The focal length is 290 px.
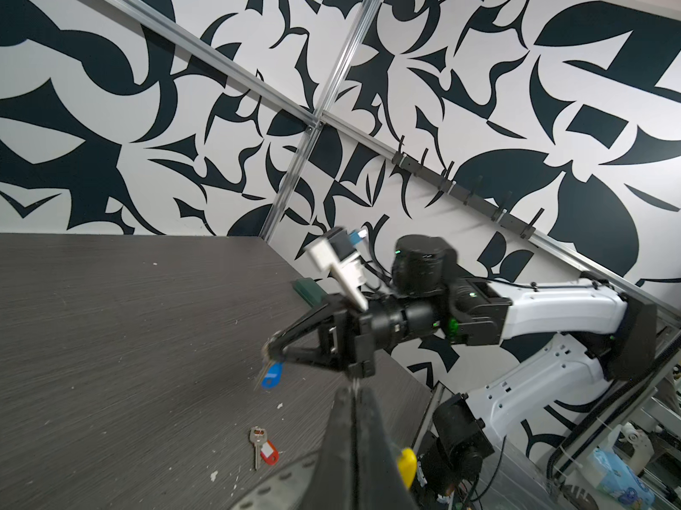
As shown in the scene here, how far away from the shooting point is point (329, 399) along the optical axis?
0.552 meters

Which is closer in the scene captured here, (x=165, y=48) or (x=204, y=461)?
(x=204, y=461)

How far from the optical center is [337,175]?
924 millimetres

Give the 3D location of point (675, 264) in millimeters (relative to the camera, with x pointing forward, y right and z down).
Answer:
(558, 693, 20)

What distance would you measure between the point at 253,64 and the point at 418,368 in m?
0.872

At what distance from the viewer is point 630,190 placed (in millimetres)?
585

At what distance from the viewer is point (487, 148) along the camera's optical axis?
711 millimetres

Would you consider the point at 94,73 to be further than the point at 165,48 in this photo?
No

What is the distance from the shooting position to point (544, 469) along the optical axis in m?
0.685

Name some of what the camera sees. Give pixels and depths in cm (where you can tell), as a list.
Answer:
- blue key tag [272,376]
- metal key [257,440]: 42.0 cm

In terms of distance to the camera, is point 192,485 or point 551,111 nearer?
point 192,485

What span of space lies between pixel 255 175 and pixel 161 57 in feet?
1.206

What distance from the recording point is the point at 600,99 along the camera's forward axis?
1.973 feet

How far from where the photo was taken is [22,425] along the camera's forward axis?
31.8 cm

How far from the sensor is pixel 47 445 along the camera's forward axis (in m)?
0.314

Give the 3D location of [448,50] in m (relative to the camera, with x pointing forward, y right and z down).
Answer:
(0.748, 0.297, -0.524)

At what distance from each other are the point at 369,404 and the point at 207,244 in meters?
0.806

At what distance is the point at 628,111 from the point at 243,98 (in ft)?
2.908
